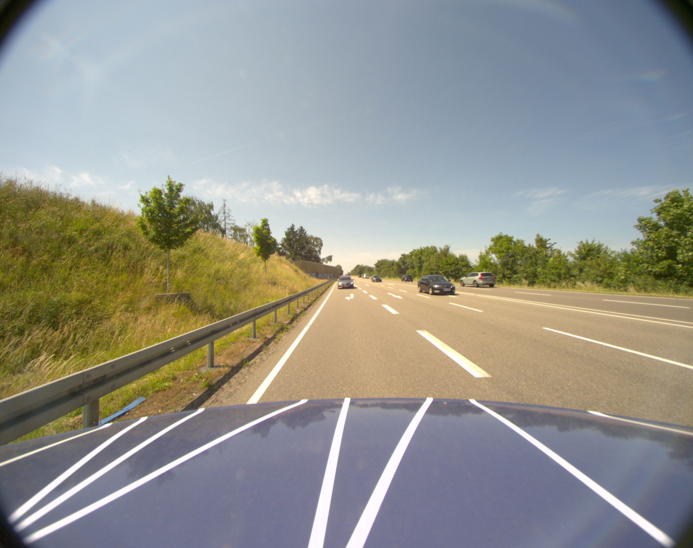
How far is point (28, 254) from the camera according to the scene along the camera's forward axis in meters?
7.97

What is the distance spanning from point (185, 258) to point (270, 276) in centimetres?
859

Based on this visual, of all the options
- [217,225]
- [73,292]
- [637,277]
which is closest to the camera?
[73,292]

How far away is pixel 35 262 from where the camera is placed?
7.87 meters

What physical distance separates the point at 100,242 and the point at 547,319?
17.6 m

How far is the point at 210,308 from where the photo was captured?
10817 millimetres

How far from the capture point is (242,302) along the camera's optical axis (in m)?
13.4

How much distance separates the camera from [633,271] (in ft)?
60.9

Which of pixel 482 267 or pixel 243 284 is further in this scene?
pixel 482 267

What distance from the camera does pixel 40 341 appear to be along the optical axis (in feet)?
19.7

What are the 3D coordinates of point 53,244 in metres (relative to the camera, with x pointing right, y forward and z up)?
(-10.36, 8.55, 1.12)

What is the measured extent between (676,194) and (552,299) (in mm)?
13875

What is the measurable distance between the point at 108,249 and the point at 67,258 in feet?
5.64

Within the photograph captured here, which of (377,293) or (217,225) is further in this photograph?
(217,225)

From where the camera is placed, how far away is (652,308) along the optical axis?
9.77m

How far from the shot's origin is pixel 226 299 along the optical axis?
13179 mm

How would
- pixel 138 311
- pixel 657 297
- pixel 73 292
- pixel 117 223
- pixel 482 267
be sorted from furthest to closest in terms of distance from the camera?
pixel 482 267 → pixel 657 297 → pixel 117 223 → pixel 138 311 → pixel 73 292

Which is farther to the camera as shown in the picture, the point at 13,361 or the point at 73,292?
the point at 73,292

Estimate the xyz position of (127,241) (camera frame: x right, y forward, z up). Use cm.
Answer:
(-1023, 1128, 163)

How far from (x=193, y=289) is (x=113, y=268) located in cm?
325

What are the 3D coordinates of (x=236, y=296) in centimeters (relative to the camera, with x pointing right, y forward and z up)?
(-632, 1382, -114)

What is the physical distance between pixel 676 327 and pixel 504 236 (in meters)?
29.2

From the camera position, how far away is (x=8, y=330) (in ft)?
19.3
